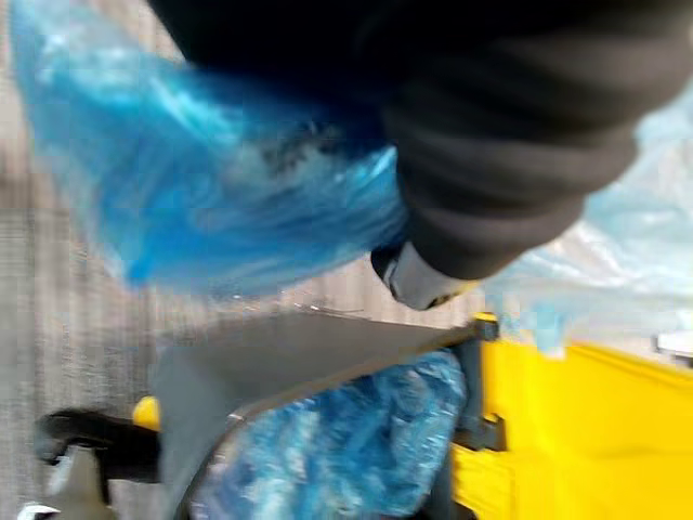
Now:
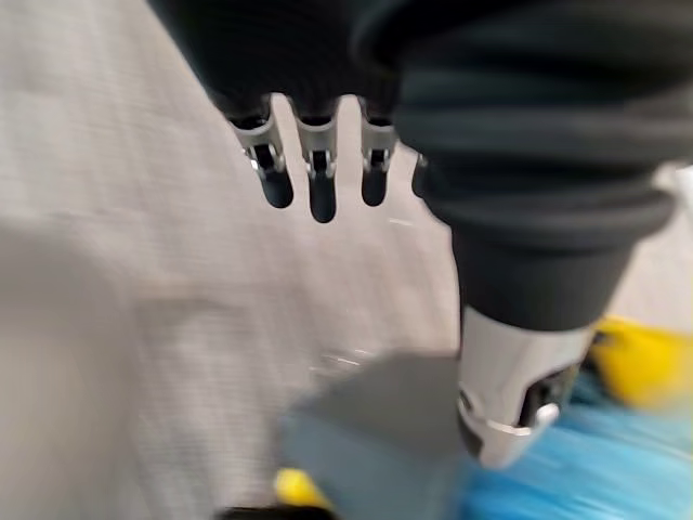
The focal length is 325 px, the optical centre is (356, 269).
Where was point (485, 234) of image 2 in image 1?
on the gripper
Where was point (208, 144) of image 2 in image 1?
hidden
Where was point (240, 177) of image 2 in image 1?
hidden
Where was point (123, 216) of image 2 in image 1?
hidden
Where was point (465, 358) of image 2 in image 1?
moved
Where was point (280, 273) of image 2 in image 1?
hidden
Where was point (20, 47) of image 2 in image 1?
out of view
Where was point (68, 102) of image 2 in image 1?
out of view
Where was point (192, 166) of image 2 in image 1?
hidden
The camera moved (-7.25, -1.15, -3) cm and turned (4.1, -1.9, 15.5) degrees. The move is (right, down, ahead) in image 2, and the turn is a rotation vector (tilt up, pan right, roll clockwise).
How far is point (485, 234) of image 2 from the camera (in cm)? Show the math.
In image 1: it moves with the camera, so can't triangulate
Depth by eye ≈ 6.3 cm
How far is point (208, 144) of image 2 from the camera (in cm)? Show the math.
In image 1: hidden, so can't triangulate
Depth by eye ≈ 53.2 cm
